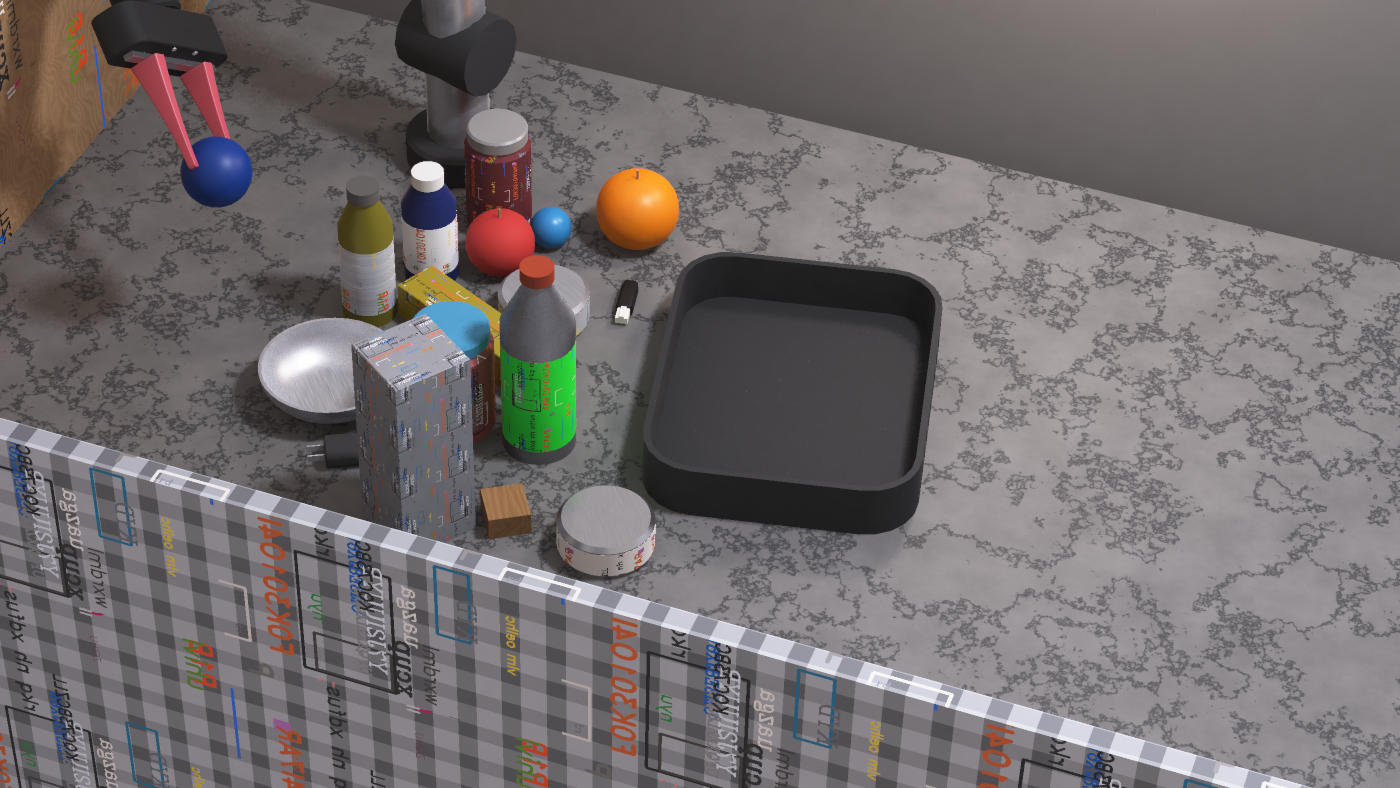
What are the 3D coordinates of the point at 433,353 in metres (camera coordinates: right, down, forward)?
(-0.221, -0.034, 2.651)

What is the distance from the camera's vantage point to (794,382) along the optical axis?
2.92 meters

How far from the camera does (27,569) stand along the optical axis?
95.58 inches

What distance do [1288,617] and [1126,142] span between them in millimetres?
641

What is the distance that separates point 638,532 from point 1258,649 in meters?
0.53

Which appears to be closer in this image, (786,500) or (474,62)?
(786,500)

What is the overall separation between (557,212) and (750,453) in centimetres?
34.7

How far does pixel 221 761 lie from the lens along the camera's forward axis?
2495 mm

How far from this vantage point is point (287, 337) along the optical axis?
2910mm

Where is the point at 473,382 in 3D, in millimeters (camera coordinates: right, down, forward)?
(-198, -10, 2803)

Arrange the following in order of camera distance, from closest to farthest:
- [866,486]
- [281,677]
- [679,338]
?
1. [281,677]
2. [866,486]
3. [679,338]

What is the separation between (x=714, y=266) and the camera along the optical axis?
9.795 feet

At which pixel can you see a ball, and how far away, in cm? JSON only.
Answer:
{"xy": [551, 227], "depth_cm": 303.8}

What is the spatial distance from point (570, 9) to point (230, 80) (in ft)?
1.18

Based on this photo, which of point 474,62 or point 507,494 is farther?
point 474,62

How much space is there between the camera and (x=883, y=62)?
3.22 meters

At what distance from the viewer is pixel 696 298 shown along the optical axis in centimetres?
299.9

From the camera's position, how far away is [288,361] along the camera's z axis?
114.63 inches
